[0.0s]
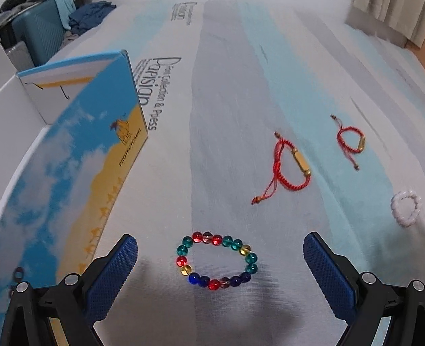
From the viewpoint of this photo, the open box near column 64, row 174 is 4.7 in away.
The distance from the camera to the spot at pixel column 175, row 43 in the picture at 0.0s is 18.9 in.
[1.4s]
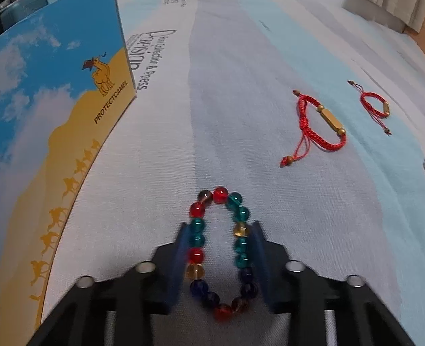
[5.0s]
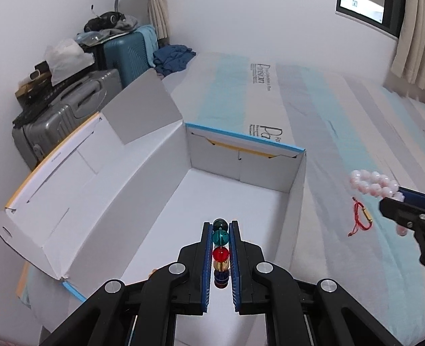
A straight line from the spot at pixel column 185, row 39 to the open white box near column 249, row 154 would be 40.8 in long.
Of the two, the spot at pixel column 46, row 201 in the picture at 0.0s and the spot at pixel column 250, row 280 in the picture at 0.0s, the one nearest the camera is the spot at pixel column 46, row 201 in the picture at 0.0s.
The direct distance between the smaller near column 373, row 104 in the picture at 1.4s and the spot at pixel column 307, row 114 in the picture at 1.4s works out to 5.7 in.
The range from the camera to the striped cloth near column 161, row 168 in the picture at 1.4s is 5.6 in.
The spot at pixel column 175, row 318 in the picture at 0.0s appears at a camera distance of 5.6 in.
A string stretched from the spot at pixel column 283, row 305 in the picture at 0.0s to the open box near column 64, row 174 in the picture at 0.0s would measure 8.3 in.
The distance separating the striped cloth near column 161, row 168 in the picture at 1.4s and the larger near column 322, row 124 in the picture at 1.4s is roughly 5.9 in.
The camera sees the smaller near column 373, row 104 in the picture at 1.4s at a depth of 8.4 in.
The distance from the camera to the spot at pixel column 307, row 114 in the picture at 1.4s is 7.1 in.
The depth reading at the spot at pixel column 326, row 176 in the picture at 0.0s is 9.2 in.
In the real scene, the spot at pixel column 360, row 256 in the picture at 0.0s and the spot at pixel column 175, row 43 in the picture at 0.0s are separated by 23.7 in, point to point.
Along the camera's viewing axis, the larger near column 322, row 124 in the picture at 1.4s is 6.9 in out.
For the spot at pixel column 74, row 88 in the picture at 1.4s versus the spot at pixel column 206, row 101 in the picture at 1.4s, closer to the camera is the spot at pixel column 74, row 88 in the picture at 1.4s.
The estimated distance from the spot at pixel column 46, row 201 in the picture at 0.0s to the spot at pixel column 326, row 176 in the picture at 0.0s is 11.2 in.
